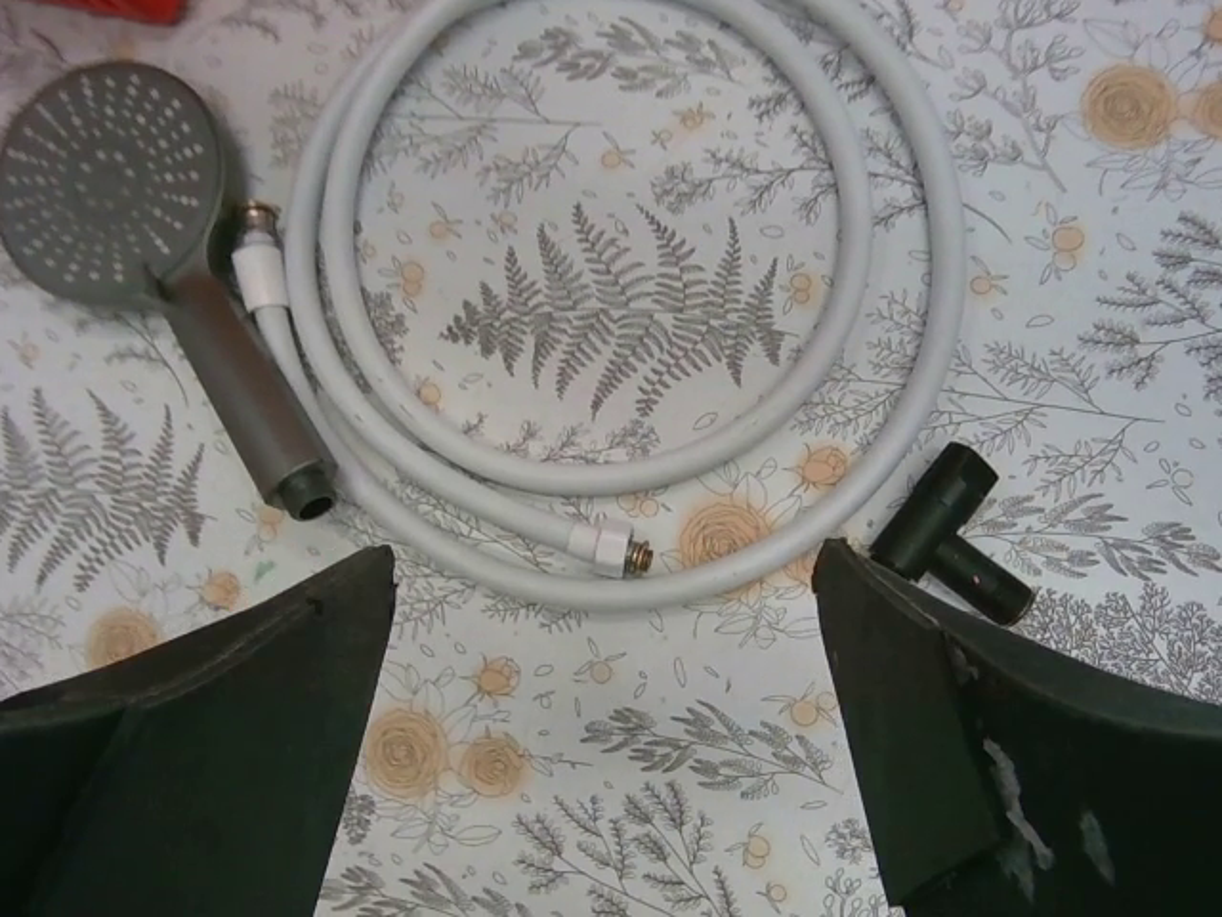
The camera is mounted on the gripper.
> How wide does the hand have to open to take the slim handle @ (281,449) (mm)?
31 mm
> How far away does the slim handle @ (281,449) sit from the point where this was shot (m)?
0.304 m
